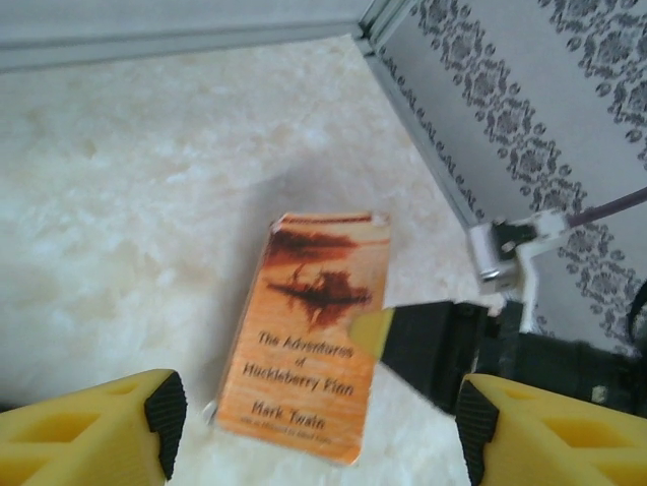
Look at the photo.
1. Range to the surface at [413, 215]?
About 48.8 cm
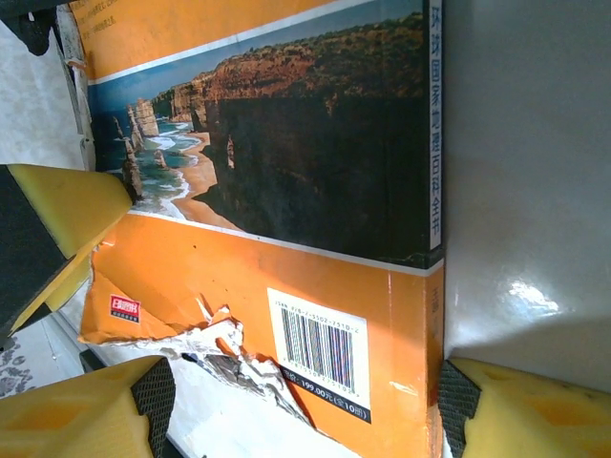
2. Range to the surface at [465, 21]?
About 6.6 cm
